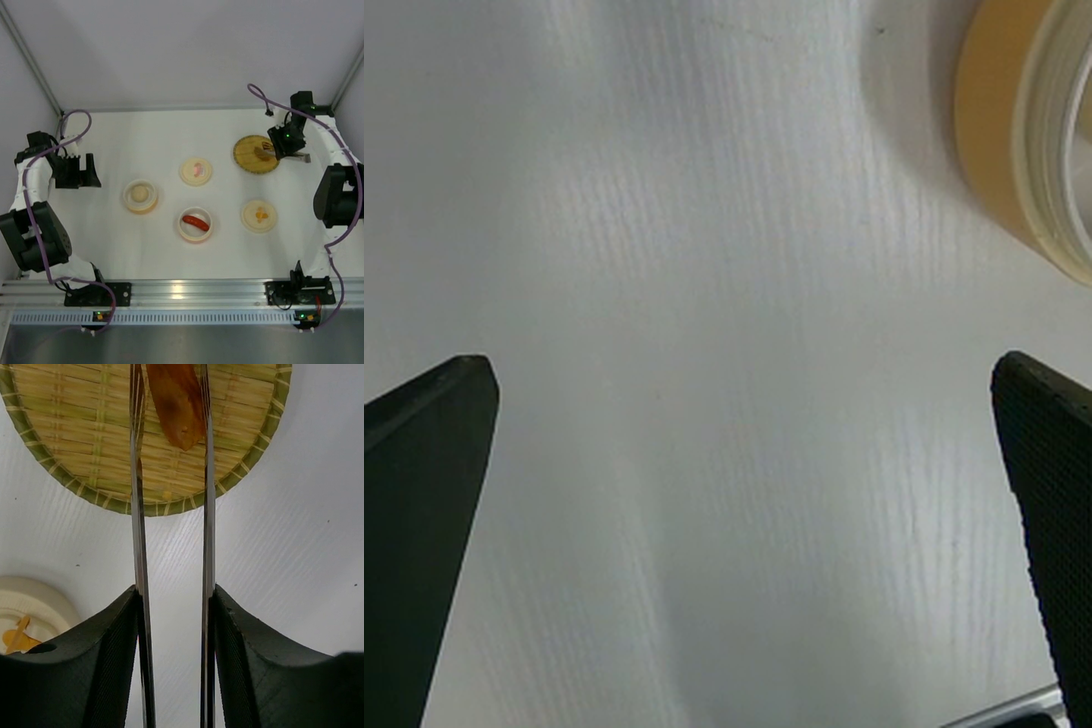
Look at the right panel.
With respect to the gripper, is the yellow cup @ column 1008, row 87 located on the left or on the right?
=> right
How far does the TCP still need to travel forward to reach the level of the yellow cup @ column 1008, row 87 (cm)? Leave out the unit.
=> 10.1
